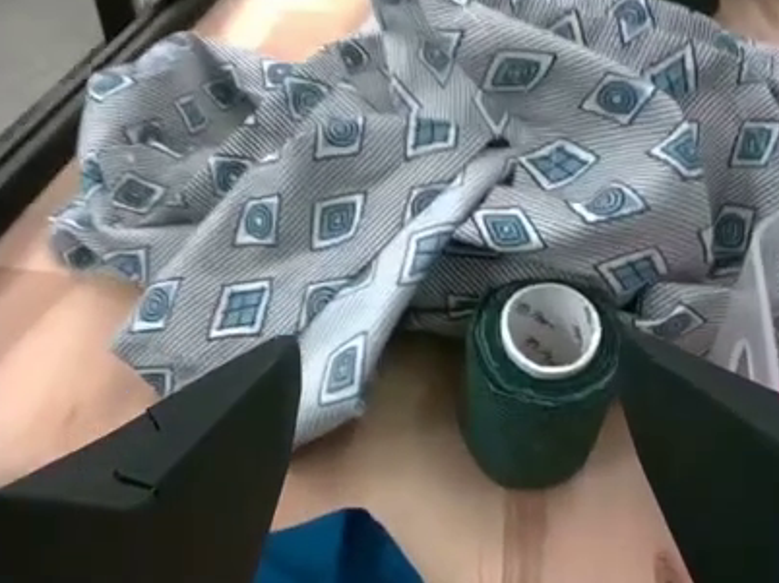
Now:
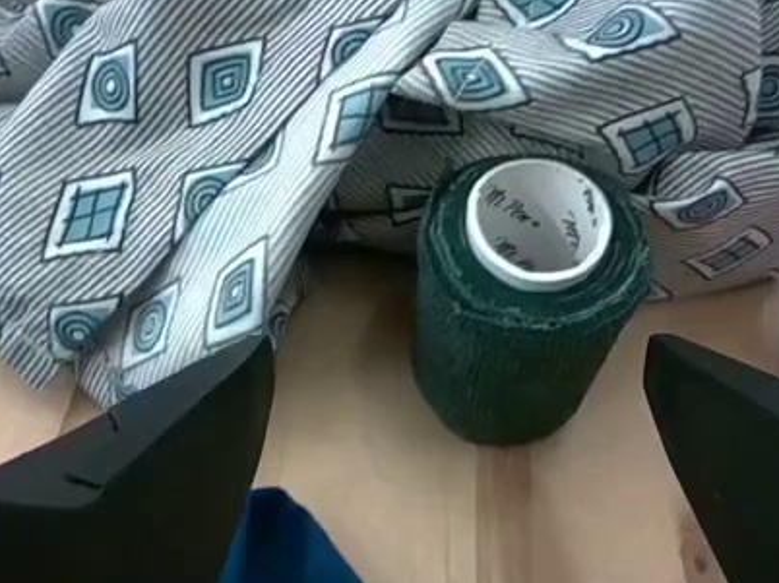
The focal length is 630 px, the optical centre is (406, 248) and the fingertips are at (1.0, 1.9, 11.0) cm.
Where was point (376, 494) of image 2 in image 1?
[432, 519]
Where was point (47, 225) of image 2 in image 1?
[211, 315]
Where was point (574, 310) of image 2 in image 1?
[571, 393]
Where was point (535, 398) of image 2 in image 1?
[547, 454]
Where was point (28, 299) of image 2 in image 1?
[196, 365]
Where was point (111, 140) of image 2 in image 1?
[256, 257]
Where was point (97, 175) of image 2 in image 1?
[245, 281]
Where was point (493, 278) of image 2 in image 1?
[517, 368]
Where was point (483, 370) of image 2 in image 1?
[509, 432]
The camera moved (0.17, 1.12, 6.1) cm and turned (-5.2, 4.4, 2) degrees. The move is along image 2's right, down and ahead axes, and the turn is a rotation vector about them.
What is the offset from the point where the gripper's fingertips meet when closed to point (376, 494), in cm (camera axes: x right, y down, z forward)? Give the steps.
In image 1: (432, 519)
Lens distortion: small
Without the rotation = (432, 519) rotated by (5.2, -4.4, -2) degrees = (392, 453)
Disparity in y = 453 − 494 = -41 px
Pixels from centre = 453 − 248 = 205 px
Depth = (focal length × move down − pixels from centre × move ahead) / disparity = (630 × 1.12 − 205 × 6.1) / (-41) = (705.6 − 1250.5) / (-41) = -544.9 / (-41) = 13.3 cm
Right of the camera = (x − centre x) × depth / focal length = (376 − 406) × 13.3 / 630 = -0.6 cm
Down from the camera = (y − centre y) × depth / focal length = (494 − 248) × 13.3 / 630 = 5.2 cm
From the fingertips = (right, down, depth) − fingertips = (-0.6, 5.2, 13.3) − (1.0, 1.9, 11.0) = (-1.6, 3.3, 2.3) cm
Between the fingers? no
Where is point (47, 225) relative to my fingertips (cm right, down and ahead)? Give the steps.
In image 1: (211, 315)
Lens distortion: small
Without the rotation = (211, 315) rotated by (5.2, -4.4, -2) degrees = (159, 266)
Disparity in x = 159 − 47 = 112 px
Pixels from centre = 159 − 406 = -247 px
Depth = (focal length × move right − pixels from centre × move ahead) / disparity = (630 × 0.17 − (-247) × 6.1) / 112 = (107.1 − (-1506.7)) / 112 = 1613.8 / 112 = 14.4 cm
Right of the camera = (x − centre x) × depth / focal length = (47 − 406) × 14.4 / 630 = -8.2 cm
Down from the camera = (y − centre y) × depth / focal length = (225 − 248) × 14.4 / 630 = -0.5 cm
From the fingertips = (right, down, depth) − fingertips = (-8.2, -0.5, 14.4) − (1.0, 1.9, 11.0) = (-9.2, -2.4, 3.4) cm
Between the fingers? no
